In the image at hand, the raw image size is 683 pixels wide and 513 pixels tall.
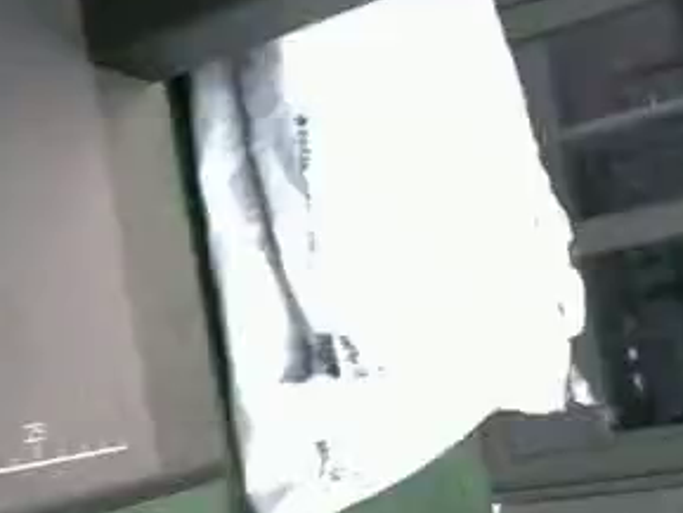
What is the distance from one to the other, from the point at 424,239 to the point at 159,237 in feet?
0.478

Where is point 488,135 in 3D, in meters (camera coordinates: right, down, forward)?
(0.073, -0.060, 0.527)

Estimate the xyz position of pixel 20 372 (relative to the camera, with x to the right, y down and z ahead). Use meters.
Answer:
(-0.091, 0.033, 0.284)

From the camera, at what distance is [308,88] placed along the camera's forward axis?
413mm

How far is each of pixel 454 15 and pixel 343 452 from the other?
23.0 cm

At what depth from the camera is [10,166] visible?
302 millimetres

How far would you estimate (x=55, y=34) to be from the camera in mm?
334

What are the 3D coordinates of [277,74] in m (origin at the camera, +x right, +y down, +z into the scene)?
(-0.025, -0.070, 0.406)

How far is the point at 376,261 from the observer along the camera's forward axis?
1.430ft

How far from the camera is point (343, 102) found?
0.431m

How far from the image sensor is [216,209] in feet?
1.381

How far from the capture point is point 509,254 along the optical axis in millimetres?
523

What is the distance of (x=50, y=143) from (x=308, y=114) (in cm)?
12.0

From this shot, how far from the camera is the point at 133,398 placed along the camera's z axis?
0.326 metres

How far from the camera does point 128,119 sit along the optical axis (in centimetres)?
35.7
